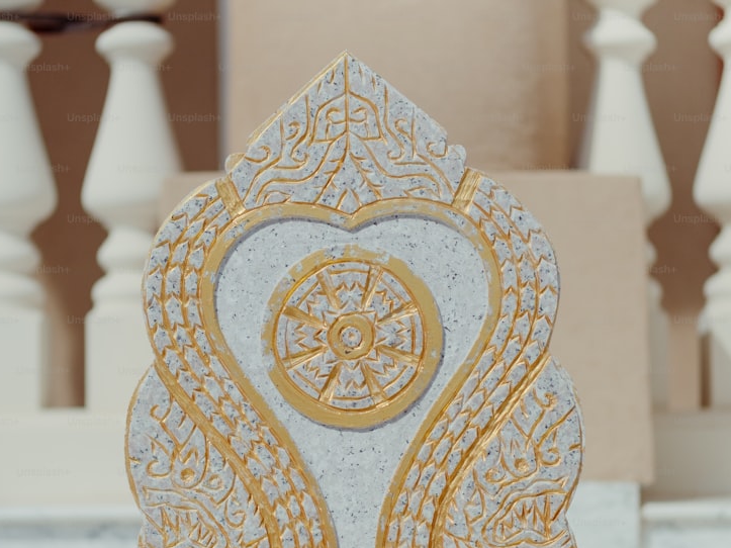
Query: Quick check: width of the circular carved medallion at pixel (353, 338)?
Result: Approximately 17.6cm.
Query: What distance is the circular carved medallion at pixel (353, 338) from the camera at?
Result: Approximately 179.2cm.
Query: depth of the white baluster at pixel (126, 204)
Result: Approximately 244.6cm.
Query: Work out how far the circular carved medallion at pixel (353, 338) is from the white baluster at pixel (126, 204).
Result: Approximately 74.4cm.
